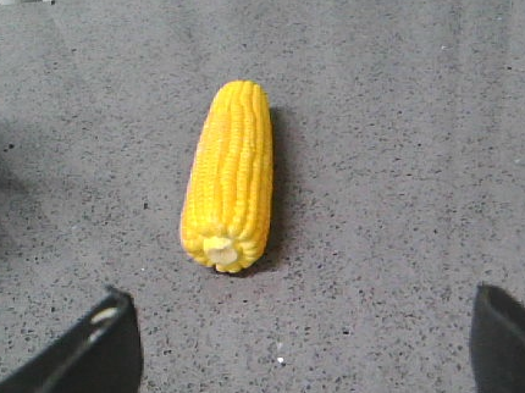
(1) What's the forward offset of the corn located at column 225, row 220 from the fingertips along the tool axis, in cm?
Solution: 19.9 centimetres
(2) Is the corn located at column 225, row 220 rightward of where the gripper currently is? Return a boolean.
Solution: false
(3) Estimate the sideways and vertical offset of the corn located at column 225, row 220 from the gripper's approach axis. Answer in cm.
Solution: 4.0 centimetres to the left, 7.1 centimetres down
